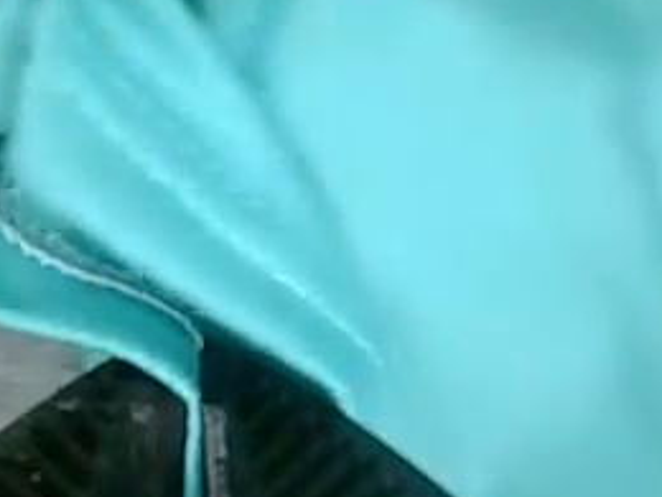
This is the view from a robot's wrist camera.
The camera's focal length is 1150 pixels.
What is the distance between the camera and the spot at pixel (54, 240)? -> ~13.3 cm
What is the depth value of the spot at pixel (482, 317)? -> ~14.9 cm
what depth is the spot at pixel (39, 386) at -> ~15.9 cm
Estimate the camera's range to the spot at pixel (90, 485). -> ~10.6 cm
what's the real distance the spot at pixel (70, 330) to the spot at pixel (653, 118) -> ~7.3 cm
